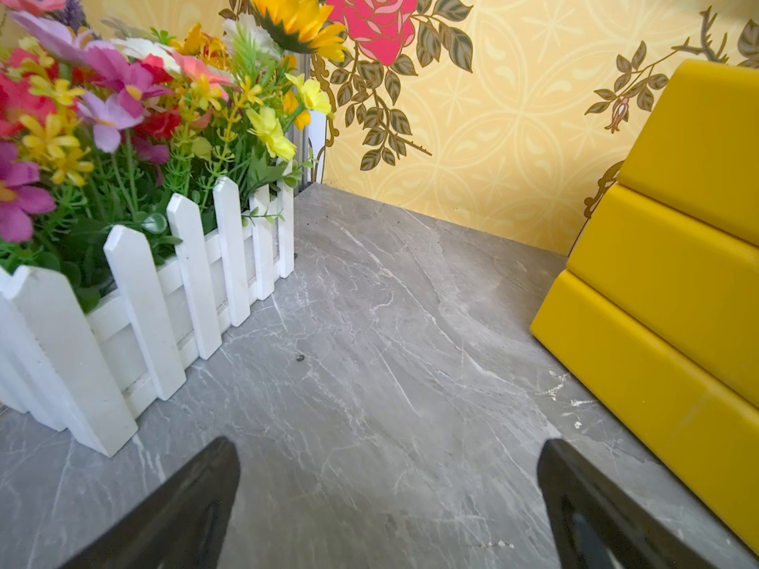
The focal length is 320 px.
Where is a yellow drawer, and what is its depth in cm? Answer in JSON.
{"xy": [752, 471], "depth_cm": 19.0}
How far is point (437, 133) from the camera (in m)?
0.473
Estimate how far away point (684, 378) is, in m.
0.211
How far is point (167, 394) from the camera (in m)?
0.211
